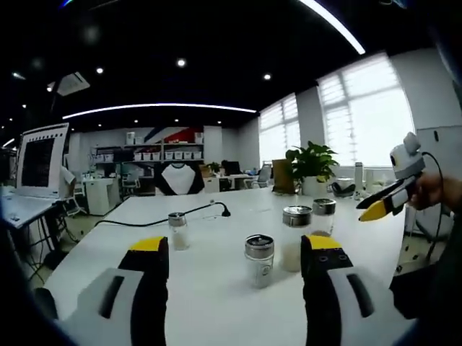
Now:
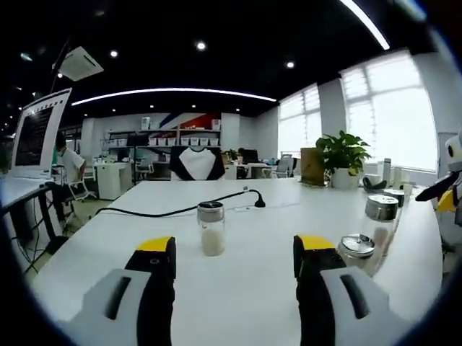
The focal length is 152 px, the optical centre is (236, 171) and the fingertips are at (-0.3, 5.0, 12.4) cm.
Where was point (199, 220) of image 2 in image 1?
[170, 225]
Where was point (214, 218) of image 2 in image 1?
[179, 224]
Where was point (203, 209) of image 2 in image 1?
[171, 217]
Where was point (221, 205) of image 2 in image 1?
[183, 215]
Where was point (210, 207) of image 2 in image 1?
[176, 216]
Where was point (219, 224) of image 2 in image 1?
[184, 228]
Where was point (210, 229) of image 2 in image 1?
[179, 233]
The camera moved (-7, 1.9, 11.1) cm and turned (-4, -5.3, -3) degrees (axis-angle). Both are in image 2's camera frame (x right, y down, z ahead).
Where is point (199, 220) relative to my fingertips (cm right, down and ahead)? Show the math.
Same point in image 1: (170, 225)
Lens distortion: too large to triangulate
Depth by eye ≈ 22.5 cm
Right of the camera ≈ -5.7 cm
Down from the camera ≈ 7.7 cm
Offset = (right, down, depth) − fingertips = (-5.7, 7.7, 22.5) − (-0.3, 5.0, 12.4) = (-5.4, 2.7, 10.1) cm
Between the fingers? no
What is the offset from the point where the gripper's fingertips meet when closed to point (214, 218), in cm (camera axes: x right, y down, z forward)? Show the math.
Same point in image 1: (179, 224)
Lens distortion: too large to triangulate
Depth by eye ≈ 22.5 cm
Right of the camera ≈ -3.3 cm
Down from the camera ≈ 7.3 cm
Offset = (right, down, depth) − fingertips = (-3.3, 7.3, 22.5) − (-0.3, 5.0, 12.4) = (-3.0, 2.3, 10.1) cm
Between the fingers? no
